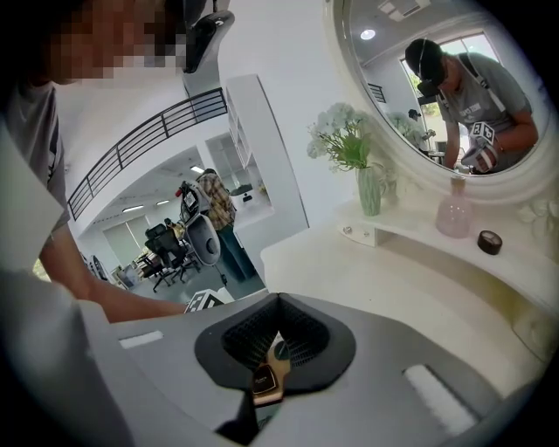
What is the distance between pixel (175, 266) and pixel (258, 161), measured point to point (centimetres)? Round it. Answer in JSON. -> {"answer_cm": 219}
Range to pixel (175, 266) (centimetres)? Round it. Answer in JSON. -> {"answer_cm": 181}
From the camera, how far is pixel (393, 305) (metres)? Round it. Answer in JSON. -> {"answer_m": 0.18}
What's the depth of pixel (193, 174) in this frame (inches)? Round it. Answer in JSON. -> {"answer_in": 144}
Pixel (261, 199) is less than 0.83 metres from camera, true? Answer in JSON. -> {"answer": false}
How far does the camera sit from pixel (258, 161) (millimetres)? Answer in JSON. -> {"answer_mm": 879}
